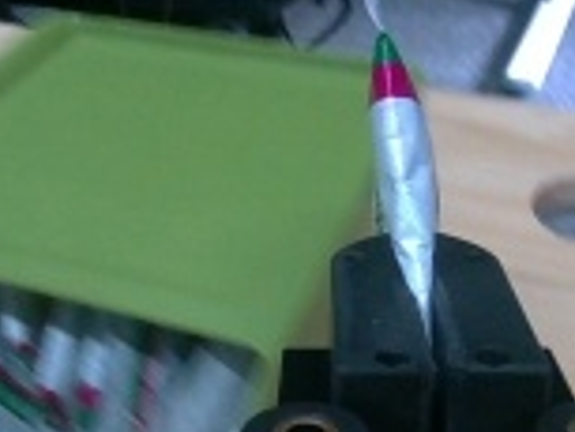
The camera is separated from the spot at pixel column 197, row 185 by 219mm.
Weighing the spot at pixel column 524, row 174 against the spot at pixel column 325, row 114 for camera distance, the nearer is the spot at pixel column 325, row 114.
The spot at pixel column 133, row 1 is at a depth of 1628mm.
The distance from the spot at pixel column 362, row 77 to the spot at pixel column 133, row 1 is 1455mm.
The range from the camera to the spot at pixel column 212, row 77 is 265mm.
